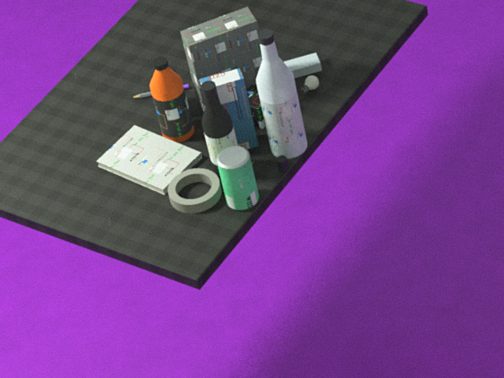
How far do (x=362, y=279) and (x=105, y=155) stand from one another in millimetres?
999

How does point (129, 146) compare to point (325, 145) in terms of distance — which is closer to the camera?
point (129, 146)

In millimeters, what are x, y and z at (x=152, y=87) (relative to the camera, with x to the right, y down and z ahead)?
(-205, -209, 4181)

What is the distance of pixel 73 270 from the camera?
520.1 centimetres

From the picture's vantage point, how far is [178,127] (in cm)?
423.2

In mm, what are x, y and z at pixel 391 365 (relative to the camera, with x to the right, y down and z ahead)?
(330, 417, 4784)

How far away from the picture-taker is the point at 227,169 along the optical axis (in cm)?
399.9

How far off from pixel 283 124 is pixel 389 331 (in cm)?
93.7

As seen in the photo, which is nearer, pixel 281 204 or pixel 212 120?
pixel 212 120

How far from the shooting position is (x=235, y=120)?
13.614 ft

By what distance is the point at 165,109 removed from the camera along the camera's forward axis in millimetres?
4199

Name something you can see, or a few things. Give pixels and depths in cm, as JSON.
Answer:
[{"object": "bulb", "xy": [310, 83], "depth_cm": 429.1}, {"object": "can", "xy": [238, 178], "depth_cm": 401.3}]

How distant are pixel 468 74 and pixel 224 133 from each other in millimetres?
1579

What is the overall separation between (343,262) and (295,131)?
3.251 feet

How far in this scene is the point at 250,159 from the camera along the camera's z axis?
401.8cm

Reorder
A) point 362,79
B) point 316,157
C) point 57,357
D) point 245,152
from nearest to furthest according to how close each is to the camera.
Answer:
point 245,152
point 362,79
point 57,357
point 316,157

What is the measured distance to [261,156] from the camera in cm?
418.5

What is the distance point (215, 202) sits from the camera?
4103mm
